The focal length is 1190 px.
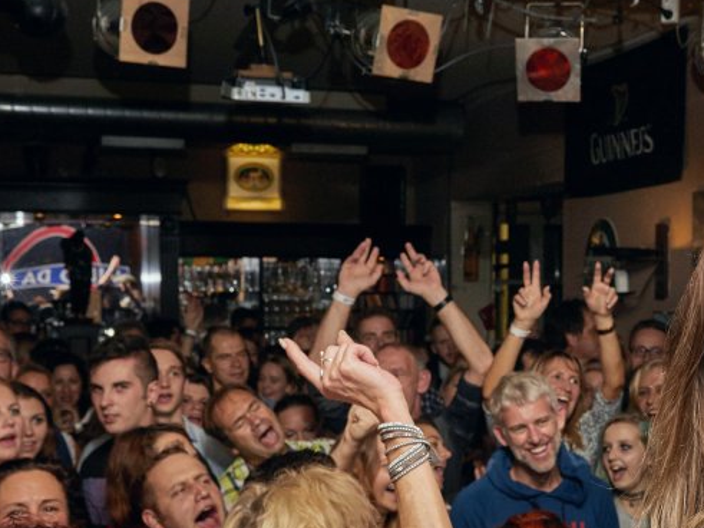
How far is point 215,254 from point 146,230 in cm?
85

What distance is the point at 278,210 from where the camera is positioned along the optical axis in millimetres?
13793

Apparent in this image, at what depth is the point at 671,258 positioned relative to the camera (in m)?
7.62

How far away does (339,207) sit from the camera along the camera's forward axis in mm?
14156

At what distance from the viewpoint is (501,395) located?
3656 mm

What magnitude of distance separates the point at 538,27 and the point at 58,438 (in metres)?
4.30

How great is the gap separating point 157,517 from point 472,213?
9.38 meters

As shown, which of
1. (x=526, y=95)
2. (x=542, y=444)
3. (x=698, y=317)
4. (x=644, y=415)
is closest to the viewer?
(x=698, y=317)

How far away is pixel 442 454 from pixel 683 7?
3.57 metres

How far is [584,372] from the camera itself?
18.7ft

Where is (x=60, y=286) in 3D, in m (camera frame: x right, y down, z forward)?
(-2.85, 0.24, 12.43)

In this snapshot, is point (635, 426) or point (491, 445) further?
point (491, 445)

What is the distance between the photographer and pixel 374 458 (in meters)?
3.21

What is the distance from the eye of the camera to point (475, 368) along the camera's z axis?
4702 millimetres

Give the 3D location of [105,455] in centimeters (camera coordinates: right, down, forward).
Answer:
(-84, 66, 425)

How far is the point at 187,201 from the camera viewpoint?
13.3 m

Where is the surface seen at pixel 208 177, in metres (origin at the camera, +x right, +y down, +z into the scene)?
(-1.57, -0.96, 13.88)

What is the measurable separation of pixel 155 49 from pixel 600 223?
4.58m

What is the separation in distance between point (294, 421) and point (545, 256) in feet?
21.0

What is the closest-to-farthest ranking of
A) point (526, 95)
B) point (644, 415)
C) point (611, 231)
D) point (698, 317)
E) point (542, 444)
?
point (698, 317), point (542, 444), point (644, 415), point (526, 95), point (611, 231)

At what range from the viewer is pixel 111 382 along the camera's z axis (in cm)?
422

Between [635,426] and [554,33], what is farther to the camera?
[554,33]

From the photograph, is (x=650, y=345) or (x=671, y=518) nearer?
(x=671, y=518)
